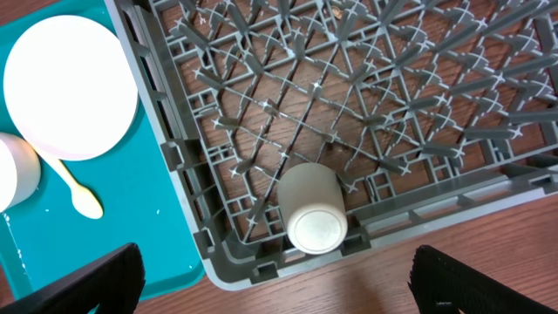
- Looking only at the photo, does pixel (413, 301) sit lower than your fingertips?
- yes
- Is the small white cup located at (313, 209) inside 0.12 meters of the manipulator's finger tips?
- no
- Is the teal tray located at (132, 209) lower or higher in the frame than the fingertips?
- higher
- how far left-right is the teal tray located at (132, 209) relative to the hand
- 204 millimeters left
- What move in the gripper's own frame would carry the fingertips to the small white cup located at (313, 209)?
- 32 millimeters right, 75 millimeters down, 135 millimeters forward
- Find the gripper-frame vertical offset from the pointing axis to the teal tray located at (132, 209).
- 163 millimeters down
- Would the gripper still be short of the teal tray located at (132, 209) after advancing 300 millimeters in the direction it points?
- no
